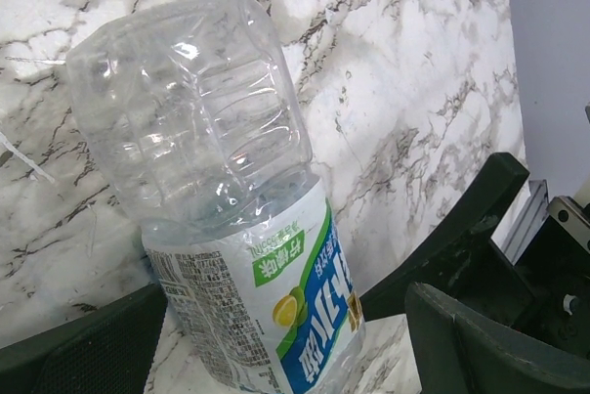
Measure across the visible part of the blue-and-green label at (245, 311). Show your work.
Real size: about 6.9 cm
Opposite edges: (189, 333), (348, 273)
Size in pixels = sqrt((348 - 189)^2 + (333 - 273)^2) = 170 px
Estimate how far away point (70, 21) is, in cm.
15.0
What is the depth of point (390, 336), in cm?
33.2
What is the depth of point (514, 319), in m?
0.223
